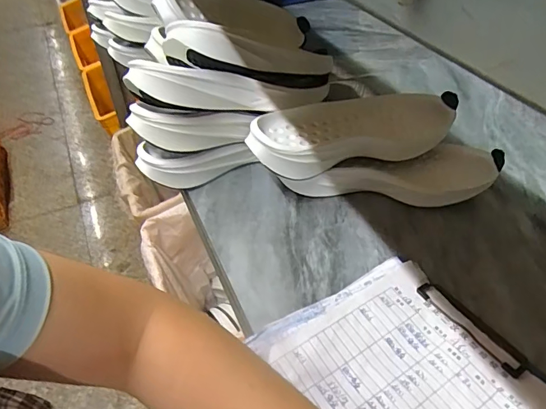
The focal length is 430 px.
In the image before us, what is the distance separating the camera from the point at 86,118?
2479 mm

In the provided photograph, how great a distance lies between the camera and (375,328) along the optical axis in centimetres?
42.7

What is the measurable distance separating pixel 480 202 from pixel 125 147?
125.7 centimetres

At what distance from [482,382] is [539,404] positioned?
46 millimetres

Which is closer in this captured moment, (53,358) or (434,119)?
(53,358)

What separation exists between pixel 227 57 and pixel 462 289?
1.251 ft

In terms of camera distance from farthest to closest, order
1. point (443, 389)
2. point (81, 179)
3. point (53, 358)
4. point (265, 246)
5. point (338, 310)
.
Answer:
point (81, 179), point (265, 246), point (338, 310), point (443, 389), point (53, 358)

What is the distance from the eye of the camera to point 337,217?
0.560m

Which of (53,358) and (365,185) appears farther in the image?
(365,185)

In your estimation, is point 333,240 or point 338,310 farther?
point 333,240

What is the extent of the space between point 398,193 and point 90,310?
41.2cm

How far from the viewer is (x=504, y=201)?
1.819 feet

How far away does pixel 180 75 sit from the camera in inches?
19.83

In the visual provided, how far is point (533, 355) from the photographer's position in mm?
428

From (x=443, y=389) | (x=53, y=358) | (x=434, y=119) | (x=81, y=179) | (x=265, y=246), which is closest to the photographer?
(x=53, y=358)

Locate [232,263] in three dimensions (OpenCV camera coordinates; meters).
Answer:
(-0.047, 0.070, 0.505)

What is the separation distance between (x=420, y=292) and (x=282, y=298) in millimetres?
148

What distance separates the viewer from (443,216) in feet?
1.825

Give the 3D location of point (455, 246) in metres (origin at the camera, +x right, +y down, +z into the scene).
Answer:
(0.220, 0.050, 0.515)

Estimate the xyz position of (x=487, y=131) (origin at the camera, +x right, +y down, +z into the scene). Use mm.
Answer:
(349, -119, 695)

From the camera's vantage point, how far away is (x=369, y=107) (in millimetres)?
598

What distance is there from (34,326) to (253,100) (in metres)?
0.387

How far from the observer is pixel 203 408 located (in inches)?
11.06
